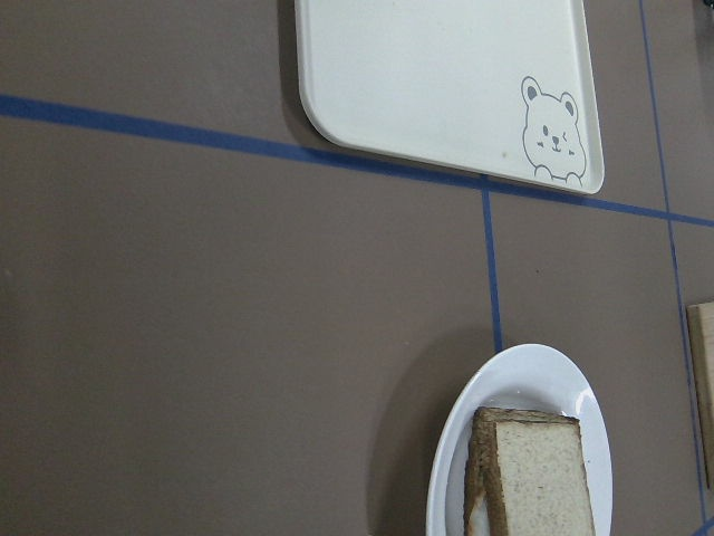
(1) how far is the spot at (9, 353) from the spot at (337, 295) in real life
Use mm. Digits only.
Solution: 174
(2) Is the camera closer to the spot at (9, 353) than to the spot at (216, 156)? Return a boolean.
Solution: true
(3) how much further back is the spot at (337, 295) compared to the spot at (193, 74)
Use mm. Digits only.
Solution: 44
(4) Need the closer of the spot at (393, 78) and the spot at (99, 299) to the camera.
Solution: spot at (99, 299)
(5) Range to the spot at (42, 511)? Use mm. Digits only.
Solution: 216
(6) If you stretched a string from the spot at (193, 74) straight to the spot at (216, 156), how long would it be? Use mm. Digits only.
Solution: 46
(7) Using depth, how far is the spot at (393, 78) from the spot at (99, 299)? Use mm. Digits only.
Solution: 252
